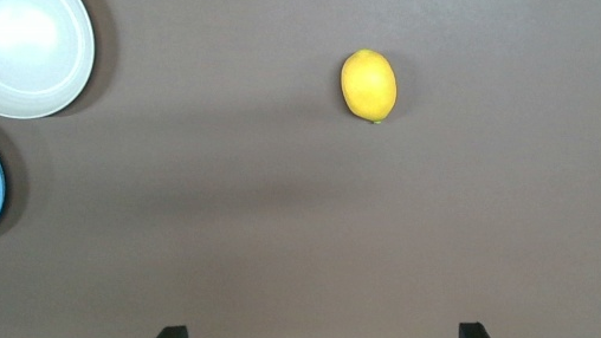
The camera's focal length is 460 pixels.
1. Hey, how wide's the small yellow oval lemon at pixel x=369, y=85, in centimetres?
6 centimetres
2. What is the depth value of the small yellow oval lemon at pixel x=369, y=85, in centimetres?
51 centimetres
